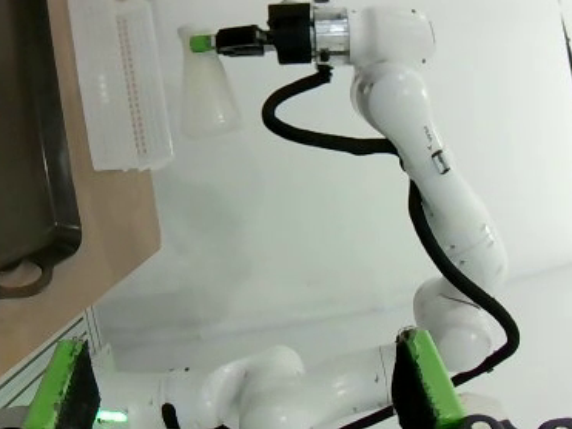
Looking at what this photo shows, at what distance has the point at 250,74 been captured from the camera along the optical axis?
5.699 ft

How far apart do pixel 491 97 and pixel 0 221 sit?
1535 millimetres

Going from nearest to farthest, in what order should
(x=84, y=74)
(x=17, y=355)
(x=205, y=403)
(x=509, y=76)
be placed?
(x=17, y=355), (x=84, y=74), (x=205, y=403), (x=509, y=76)

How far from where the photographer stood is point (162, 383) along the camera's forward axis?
1006 mm

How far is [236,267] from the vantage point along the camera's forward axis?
1.901m

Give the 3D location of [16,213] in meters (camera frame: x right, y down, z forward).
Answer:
(-0.284, 0.002, 0.544)

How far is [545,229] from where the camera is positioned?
1.762 meters

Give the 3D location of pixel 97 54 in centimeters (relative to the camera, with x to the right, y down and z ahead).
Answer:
(-26.3, -22.4, 73.5)

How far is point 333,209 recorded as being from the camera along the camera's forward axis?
1840 millimetres

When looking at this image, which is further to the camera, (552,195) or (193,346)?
(193,346)

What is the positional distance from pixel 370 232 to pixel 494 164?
1.526 feet

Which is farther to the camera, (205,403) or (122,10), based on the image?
(205,403)

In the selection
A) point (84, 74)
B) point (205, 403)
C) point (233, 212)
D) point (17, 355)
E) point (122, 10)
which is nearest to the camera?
point (17, 355)

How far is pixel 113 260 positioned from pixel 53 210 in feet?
0.614

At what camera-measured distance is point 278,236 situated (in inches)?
73.66

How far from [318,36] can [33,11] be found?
15.01 inches

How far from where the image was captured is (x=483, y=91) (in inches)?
65.54

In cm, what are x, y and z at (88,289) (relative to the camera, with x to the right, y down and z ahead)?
(-25.9, 10.2, 70.6)

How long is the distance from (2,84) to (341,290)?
152.5cm

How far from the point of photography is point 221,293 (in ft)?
6.316

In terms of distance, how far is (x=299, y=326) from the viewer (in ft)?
6.506

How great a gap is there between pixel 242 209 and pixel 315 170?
27.0cm

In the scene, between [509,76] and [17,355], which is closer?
[17,355]
